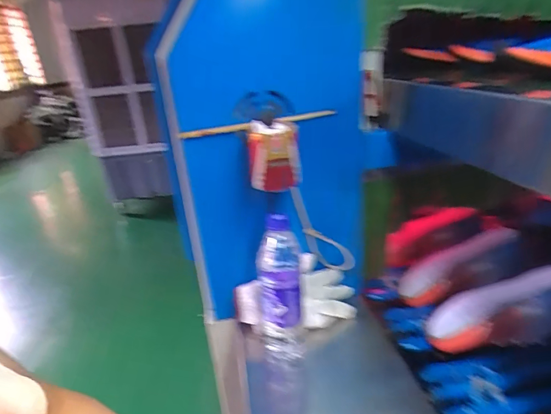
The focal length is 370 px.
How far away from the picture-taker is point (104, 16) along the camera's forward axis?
96.98 inches

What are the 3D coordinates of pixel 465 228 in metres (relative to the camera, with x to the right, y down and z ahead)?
(0.411, 0.046, 0.806)

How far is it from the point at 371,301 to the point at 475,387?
24.5 centimetres

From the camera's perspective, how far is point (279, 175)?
51.7 centimetres

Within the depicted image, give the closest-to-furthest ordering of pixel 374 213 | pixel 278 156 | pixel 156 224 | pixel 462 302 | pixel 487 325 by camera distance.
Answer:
pixel 278 156 → pixel 487 325 → pixel 462 302 → pixel 374 213 → pixel 156 224

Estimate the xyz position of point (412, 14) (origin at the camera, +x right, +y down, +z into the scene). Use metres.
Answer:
(0.213, -0.299, 0.581)

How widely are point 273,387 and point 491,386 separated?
0.320 metres

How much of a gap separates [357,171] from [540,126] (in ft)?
0.897

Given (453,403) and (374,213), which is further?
(374,213)

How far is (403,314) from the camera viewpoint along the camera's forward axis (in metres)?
0.680

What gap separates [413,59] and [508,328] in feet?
1.593

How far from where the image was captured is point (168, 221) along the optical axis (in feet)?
8.495

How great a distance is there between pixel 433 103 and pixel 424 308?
14.23 inches

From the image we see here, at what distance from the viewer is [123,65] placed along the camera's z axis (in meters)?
2.529

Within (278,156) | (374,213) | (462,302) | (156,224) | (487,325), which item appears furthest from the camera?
(156,224)

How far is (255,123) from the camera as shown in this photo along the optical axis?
1.716 ft

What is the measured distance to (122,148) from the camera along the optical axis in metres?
2.604

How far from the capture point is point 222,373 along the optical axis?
26.96 inches

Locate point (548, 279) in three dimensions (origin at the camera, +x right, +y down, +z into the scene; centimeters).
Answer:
(44.2, 11.8, 60.4)

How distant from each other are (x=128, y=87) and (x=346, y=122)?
251.1 cm

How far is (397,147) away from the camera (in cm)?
60.3

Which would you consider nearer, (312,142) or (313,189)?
(312,142)
